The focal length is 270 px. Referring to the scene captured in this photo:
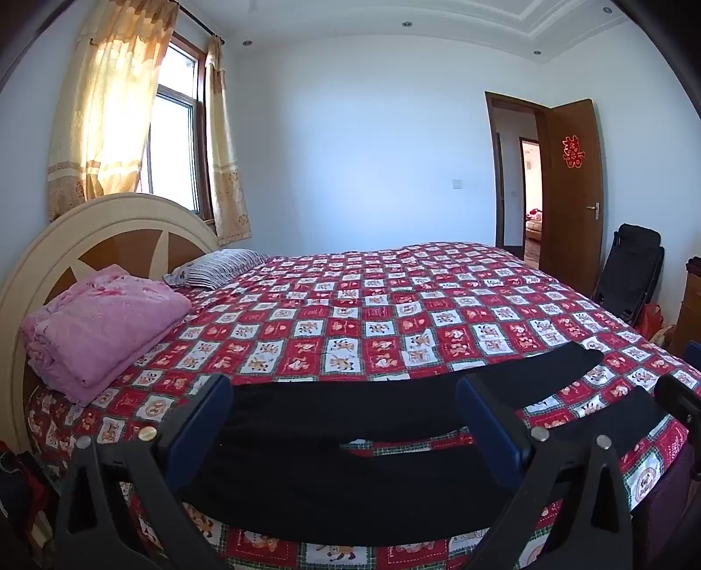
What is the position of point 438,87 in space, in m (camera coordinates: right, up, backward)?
(0.938, 2.050, -1.876)

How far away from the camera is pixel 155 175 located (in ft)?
4.025

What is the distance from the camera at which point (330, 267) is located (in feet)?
4.464

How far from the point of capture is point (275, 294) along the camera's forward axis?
101.7 cm

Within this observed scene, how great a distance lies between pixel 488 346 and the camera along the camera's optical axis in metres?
0.562

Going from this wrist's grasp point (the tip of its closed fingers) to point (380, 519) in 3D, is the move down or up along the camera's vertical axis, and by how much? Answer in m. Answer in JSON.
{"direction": "down", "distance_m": 0.232}

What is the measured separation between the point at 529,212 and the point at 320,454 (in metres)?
5.147

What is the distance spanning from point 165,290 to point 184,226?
0.765 meters

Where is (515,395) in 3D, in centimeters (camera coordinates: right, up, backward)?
(31.6, -17.6, -39.4)

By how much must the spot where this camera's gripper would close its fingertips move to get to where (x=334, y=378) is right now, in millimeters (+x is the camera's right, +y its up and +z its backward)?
(-14, -126, -394)

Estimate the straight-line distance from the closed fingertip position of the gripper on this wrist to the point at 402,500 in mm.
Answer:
267

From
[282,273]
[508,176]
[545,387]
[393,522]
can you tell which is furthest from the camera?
[508,176]

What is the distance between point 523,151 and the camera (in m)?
3.310

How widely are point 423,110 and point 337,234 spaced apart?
4.962ft

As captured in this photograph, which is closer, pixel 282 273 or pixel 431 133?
pixel 282 273

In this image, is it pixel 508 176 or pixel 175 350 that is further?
pixel 508 176

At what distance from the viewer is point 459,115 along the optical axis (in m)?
1.972

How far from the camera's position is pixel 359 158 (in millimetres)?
2224

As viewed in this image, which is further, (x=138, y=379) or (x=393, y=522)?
(x=138, y=379)

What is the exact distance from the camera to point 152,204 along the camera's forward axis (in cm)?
107.1

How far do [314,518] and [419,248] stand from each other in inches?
61.55

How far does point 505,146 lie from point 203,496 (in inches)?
197.14

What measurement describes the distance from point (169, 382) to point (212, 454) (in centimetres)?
27.4

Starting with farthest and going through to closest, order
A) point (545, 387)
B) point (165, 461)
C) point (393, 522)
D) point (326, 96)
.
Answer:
1. point (326, 96)
2. point (545, 387)
3. point (393, 522)
4. point (165, 461)

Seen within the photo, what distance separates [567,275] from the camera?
2121mm

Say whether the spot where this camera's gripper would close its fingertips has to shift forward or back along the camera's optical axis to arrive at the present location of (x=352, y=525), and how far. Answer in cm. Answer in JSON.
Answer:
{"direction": "forward", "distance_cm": 10.6}

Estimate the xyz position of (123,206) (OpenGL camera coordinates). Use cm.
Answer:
(-100.1, 42.3, -86.9)
